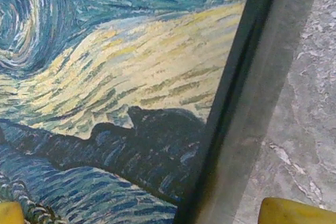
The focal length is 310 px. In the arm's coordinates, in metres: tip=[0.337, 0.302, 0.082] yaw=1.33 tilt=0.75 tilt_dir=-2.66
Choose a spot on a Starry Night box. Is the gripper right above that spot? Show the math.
Starry Night box: pixel (66, 66)
Spot straight below the gripper: (142, 215)
Gap right in the image ≈ -0.010 m
Gap up in the image ≈ 0.043 m
Image right, in the arm's axes = (cos(yaw), sin(yaw)) = (cos(1.33), sin(1.33)) = (0.238, 0.971)
Image up, in the arm's axes = (-sin(yaw), cos(yaw)) = (-0.971, 0.238)
Move = gap right × image right + gap up × image up = -0.010 × (0.238, 0.971) + 0.043 × (-0.971, 0.238) = (-0.044, 0.001) m
Goal = tip + move = (0.337, 0.302) + (-0.044, 0.001) = (0.293, 0.303) m
Distance to move = √((-0.044)² + 0.001²) = 0.044 m
Lined up (within 0.02 m)? 0.044 ≥ 0.02, so no
